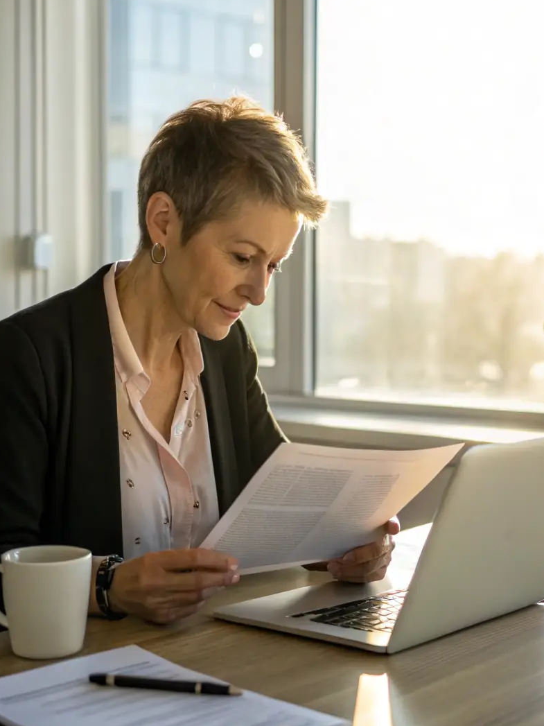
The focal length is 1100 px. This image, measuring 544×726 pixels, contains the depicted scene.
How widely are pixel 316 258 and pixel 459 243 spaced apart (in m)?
0.46

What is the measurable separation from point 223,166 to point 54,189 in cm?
184

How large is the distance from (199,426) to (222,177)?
0.38 metres

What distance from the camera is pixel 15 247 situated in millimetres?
3128

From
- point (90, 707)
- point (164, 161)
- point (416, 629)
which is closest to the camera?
point (90, 707)

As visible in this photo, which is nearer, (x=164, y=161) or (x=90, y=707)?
(x=90, y=707)

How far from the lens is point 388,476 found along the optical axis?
127 centimetres

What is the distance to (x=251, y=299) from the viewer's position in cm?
155

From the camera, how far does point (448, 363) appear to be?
2673 mm

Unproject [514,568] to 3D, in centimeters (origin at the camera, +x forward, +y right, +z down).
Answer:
(119, 26, 22)

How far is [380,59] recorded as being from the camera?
9.06 feet

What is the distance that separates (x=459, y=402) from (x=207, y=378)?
1166mm

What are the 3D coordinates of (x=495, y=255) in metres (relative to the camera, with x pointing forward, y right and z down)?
(2.57, 0.53, -0.25)

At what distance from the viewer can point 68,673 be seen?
0.97 meters

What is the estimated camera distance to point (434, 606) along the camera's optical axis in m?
1.09

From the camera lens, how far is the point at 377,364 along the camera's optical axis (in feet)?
9.24

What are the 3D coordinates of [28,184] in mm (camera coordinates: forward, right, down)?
(3131, -696, -511)

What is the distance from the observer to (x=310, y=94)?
9.52 feet

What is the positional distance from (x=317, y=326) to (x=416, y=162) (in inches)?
20.7

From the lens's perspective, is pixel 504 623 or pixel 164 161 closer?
pixel 504 623

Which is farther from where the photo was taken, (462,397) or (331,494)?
(462,397)

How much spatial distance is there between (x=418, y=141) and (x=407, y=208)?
0.17 m

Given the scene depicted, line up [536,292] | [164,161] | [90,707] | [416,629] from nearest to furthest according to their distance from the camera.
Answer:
[90,707]
[416,629]
[164,161]
[536,292]
